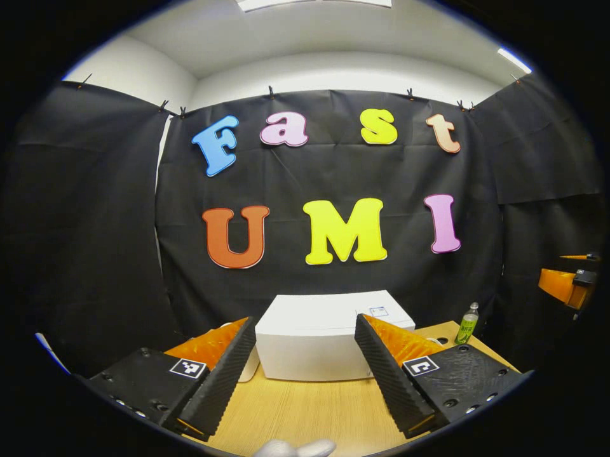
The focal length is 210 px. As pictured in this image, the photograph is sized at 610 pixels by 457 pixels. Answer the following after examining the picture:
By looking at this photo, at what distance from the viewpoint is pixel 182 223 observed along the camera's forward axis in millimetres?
794

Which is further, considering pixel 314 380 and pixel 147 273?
pixel 147 273

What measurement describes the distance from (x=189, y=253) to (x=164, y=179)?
43.3 centimetres

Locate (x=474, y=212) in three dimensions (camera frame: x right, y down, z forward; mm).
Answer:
(798, -91, 707)

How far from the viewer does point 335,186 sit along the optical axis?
80.6 cm

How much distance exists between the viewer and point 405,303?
748mm

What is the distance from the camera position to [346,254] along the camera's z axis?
0.79 m

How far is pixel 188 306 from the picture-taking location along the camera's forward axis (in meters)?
0.78

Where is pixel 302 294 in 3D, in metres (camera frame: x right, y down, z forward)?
(-0.012, 0.301, 0.780)

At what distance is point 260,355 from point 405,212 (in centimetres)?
78.0

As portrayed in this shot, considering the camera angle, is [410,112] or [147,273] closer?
[147,273]

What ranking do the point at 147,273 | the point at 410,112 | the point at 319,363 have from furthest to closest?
the point at 410,112 > the point at 147,273 > the point at 319,363

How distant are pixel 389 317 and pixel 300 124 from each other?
918 millimetres

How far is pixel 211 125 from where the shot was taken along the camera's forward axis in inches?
32.32

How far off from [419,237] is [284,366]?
0.73 meters

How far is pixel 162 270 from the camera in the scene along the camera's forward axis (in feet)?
2.51

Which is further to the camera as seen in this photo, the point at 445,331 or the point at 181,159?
the point at 181,159

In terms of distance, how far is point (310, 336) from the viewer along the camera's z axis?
38.9 cm

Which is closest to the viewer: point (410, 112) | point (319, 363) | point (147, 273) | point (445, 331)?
point (319, 363)

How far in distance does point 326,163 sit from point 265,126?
360 mm

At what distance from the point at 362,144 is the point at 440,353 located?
92.1 centimetres

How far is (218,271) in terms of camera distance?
2.580 feet

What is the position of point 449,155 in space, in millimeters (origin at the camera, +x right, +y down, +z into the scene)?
(711, -416, 756)
